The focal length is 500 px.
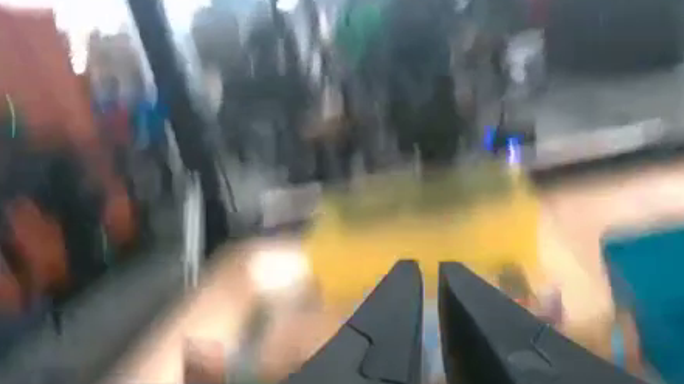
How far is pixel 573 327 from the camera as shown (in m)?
0.396

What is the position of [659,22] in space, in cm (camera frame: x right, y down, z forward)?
(302.9, -162.1, 453.0)

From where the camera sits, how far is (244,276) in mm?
679

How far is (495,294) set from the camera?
0.273 feet

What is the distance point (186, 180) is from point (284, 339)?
1.233 feet

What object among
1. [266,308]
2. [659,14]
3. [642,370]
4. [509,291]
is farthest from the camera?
[659,14]

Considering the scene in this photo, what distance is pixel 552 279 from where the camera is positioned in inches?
18.68

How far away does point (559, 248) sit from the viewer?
52.8 centimetres

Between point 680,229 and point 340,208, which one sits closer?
point 680,229

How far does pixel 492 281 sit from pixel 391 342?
46.5 cm

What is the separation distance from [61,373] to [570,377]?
54.4 cm

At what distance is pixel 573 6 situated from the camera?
465.9cm

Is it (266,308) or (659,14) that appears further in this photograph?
(659,14)

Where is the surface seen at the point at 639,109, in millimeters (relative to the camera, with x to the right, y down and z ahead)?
(2448, -684, 3918)

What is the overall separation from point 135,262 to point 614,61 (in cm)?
510.1

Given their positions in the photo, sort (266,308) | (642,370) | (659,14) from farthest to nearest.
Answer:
(659,14), (266,308), (642,370)

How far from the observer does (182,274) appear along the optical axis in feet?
2.349

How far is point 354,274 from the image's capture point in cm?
54.3

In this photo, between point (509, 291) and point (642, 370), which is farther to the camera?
point (509, 291)

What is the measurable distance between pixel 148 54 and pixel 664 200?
28.11 inches

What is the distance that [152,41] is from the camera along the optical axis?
2.411ft

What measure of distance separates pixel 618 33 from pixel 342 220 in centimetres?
499.9

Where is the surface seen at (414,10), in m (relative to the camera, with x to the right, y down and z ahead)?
(0.089, -0.219, 0.601)
